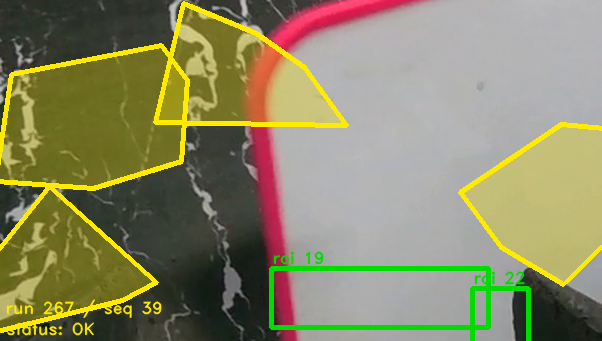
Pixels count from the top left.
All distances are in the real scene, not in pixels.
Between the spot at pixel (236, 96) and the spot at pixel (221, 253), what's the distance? approximately 11.3 centimeters
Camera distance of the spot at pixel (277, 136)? approximately 19.5 centimeters
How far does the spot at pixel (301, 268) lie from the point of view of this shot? approximately 23.1 centimeters
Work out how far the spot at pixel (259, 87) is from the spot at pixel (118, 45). approximately 29.8 centimeters
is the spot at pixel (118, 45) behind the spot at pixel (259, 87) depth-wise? yes
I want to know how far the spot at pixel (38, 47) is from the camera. approximately 44.2 centimeters
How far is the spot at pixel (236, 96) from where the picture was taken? approximately 46.1 centimeters
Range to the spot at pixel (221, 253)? approximately 42.1 centimeters
